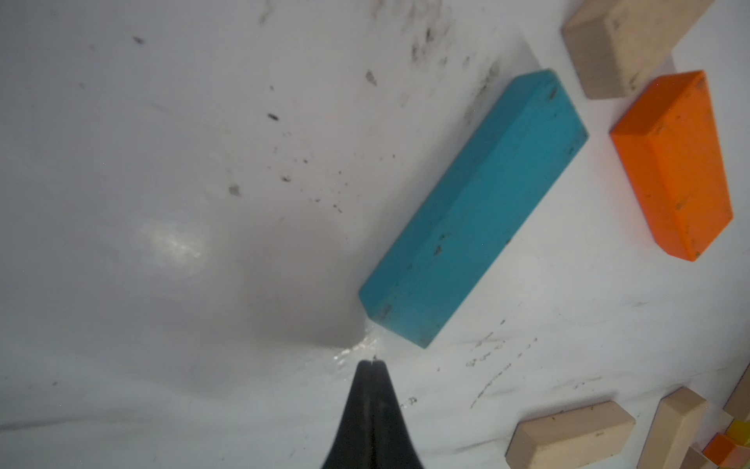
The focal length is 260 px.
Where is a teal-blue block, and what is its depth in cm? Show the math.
Position in the image: (529, 137)
Endpoints: (386, 327), (564, 90)
Size in the image = sqrt((564 - 386)^2 + (327 - 90)^2) = 296 px
Actual size ≈ 8.8 cm
Distance = focal length * actual size / size in the image = 260 * 8.8 / 296 = 7.7 cm
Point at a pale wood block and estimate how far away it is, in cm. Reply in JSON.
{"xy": [681, 409], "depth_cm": 20.0}
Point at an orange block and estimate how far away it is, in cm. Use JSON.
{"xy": [665, 137], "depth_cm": 10.0}
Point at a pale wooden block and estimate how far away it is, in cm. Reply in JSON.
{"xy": [621, 36], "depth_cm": 8.0}
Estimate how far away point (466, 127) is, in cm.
8.8
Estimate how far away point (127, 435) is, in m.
0.087
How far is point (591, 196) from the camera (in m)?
0.115
